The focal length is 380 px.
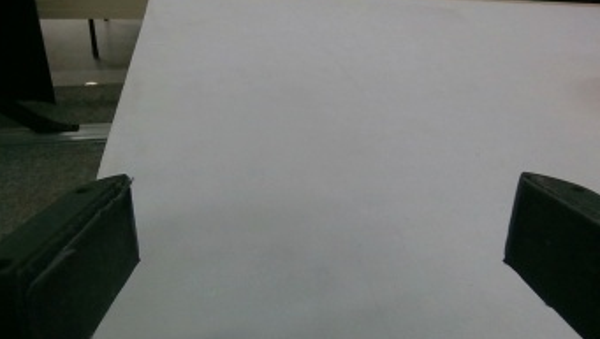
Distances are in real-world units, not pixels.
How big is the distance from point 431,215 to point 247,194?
0.089m

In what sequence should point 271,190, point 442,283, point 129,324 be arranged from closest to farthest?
1. point 129,324
2. point 442,283
3. point 271,190

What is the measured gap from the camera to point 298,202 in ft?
0.592

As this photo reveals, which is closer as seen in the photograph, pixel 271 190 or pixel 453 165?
pixel 271 190

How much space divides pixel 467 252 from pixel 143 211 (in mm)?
143

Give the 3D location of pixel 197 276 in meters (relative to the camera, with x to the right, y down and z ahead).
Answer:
(-0.039, 0.041, 0.145)

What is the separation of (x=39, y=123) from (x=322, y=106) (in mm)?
1241

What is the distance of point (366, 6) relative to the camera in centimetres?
40.1

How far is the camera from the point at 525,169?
223 mm

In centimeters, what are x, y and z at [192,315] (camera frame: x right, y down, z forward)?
(-3.8, 5.1, 13.4)

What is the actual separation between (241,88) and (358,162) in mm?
94

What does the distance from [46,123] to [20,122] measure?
2.75 inches

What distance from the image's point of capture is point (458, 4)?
44.3 centimetres

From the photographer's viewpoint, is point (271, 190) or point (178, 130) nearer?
point (271, 190)

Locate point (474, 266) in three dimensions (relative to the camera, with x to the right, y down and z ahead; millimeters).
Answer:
(74, 41, 167)

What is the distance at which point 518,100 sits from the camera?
0.930 ft

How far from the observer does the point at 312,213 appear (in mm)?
177

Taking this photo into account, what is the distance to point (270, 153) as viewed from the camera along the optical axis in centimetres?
20.4

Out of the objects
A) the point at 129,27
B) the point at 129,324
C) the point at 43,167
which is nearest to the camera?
the point at 129,324

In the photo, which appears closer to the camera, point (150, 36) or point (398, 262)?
point (398, 262)

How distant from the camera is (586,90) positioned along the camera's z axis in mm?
313

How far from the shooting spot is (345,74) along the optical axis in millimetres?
281
